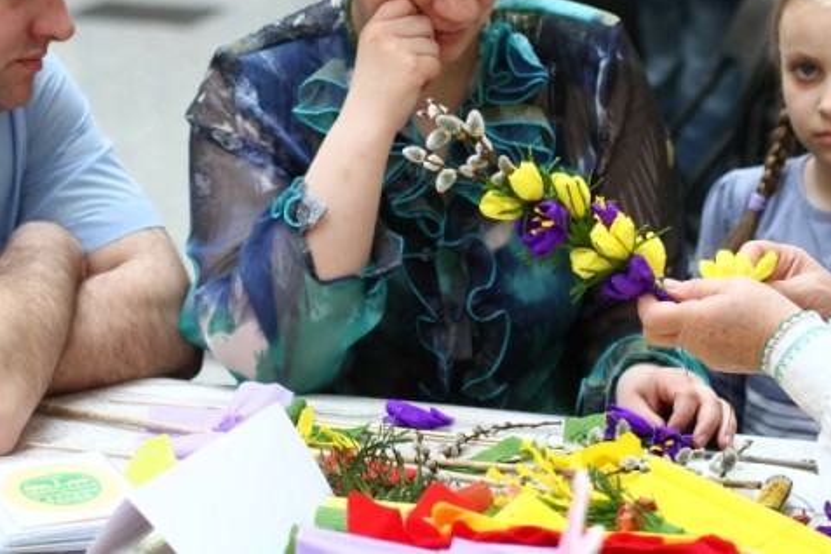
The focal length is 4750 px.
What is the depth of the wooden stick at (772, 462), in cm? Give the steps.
Opposite edges: (738, 458), (817, 466)
Actual size ≈ 5.9 cm
Apparent size = √((817 - 738)² + (466 - 458)²) = 79 px
Distance = focal length · actual size / apparent size = 4750 · 5.9 / 79 = 354.7 cm
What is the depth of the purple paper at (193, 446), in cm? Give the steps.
Opposite edges: (169, 443), (221, 436)
Actual size ≈ 3.8 cm
Apparent size = √((221 - 169)² + (443 - 436)²) = 52 px
Distance = focal length · actual size / apparent size = 4750 · 3.8 / 52 = 347.1 cm
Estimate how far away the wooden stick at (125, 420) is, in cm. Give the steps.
Opposite edges: (38, 406), (189, 434)
Actual size ≈ 11.6 cm
Apparent size = √((189 - 38)² + (434 - 406)²) = 154 px
Distance = focal length · actual size / apparent size = 4750 · 11.6 / 154 = 357.8 cm
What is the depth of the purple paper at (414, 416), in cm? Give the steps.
Opposite edges: (385, 410), (453, 422)
Actual size ≈ 5.2 cm
Apparent size = √((453 - 385)² + (422 - 410)²) = 69 px
Distance = focal length · actual size / apparent size = 4750 · 5.2 / 69 = 358.0 cm
